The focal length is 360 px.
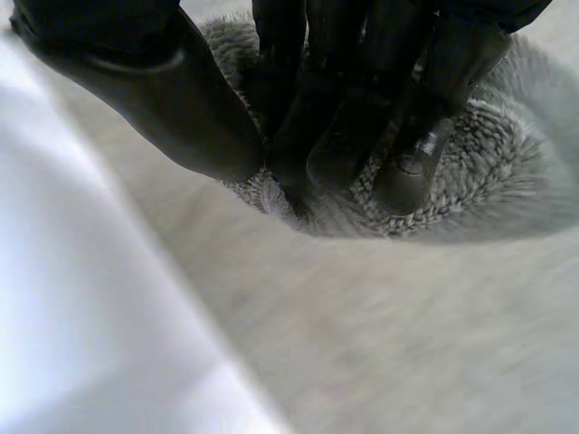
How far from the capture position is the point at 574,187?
1.613 ft

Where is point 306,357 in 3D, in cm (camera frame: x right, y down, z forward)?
(3.2, 23.4, 57.9)

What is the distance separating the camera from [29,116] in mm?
628

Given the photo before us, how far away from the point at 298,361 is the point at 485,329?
0.288 meters

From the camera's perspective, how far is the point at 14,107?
612 millimetres

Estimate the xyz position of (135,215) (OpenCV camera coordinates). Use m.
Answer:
(-0.285, 0.003, 0.672)

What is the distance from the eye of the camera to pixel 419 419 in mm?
531

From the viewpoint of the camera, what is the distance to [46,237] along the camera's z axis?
461mm

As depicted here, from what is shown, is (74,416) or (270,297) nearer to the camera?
(74,416)

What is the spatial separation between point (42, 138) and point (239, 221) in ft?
1.215

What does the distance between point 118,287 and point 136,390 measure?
15.3cm

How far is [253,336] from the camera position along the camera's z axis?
601 mm

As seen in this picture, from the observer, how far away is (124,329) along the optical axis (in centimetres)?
46.1

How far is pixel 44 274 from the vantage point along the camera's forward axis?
41.9 cm

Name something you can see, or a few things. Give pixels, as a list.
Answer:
- towel [470, 181]

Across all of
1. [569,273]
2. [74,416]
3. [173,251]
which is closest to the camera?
[74,416]

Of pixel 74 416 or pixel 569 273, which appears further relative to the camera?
pixel 569 273

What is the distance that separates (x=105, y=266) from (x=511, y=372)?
60.5cm
